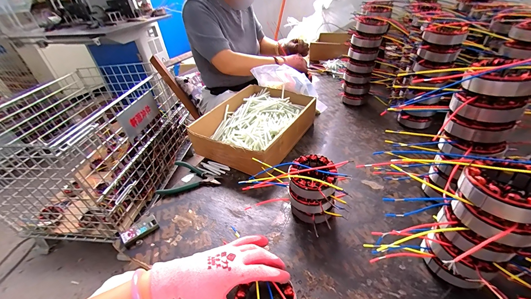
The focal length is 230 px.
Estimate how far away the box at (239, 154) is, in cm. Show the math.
Opposite edges: (209, 159), (307, 96)
Real span ≈ 34.2 cm
Apparent span = √((307 − 209)² + (159 − 96)²) = 117 px
Distance from the camera = focal length × real span ÷ apparent span = 230 × 34.2 ÷ 117 = 67.2 cm
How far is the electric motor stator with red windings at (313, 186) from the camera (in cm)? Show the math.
Opposite edges: (288, 171), (337, 171)
Real span ≈ 8.9 cm
Apparent span = 337 − 288 = 49 px
Distance from the camera = focal length × real span ÷ apparent span = 230 × 8.9 ÷ 49 = 41.8 cm
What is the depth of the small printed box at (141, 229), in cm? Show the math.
Opposite edges: (121, 242), (156, 219)
Real span ≈ 8.4 cm
Apparent span = √((156 − 121)² + (242 − 219)²) = 42 px
Distance from the camera = focal length × real span ÷ apparent span = 230 × 8.4 ÷ 42 = 46.0 cm
